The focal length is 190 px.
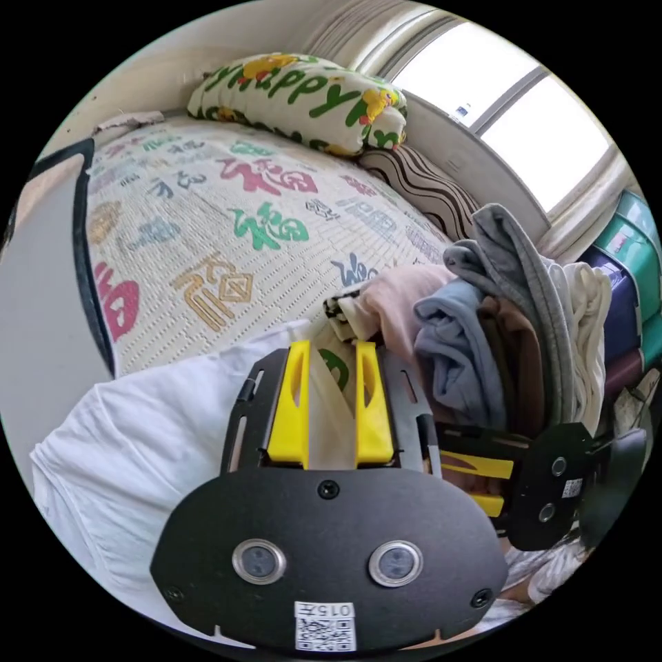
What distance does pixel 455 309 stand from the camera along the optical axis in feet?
0.401

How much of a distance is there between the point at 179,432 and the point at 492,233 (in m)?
0.293

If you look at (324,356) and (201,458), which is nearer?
(201,458)

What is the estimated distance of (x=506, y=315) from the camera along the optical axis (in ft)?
0.358

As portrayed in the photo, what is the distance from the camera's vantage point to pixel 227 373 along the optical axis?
0.143 metres

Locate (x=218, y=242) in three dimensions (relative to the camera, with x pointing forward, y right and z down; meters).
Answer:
(0.186, -0.135, -0.112)

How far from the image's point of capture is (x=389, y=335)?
0.156 meters

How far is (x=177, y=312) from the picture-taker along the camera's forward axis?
0.461ft

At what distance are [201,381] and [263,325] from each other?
7.4 centimetres

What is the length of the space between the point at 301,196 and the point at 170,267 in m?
0.267

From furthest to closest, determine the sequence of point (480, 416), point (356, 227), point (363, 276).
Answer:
point (356, 227) → point (363, 276) → point (480, 416)

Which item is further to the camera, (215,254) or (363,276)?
(363,276)

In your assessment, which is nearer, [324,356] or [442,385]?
[442,385]

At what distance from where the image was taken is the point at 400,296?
15.9 cm

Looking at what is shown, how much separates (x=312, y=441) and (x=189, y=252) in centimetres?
22.9

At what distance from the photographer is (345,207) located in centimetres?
35.2

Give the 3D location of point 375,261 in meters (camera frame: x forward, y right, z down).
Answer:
(0.299, 0.066, -0.127)

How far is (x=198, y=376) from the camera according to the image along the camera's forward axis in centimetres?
13.1

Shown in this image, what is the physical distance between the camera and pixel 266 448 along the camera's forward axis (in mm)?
61

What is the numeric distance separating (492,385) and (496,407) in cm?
2.3

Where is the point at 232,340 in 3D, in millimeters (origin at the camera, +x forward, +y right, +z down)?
(154, -89, 2)

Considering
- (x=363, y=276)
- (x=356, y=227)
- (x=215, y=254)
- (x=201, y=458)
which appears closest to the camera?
(x=201, y=458)

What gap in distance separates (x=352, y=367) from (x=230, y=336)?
0.119 metres
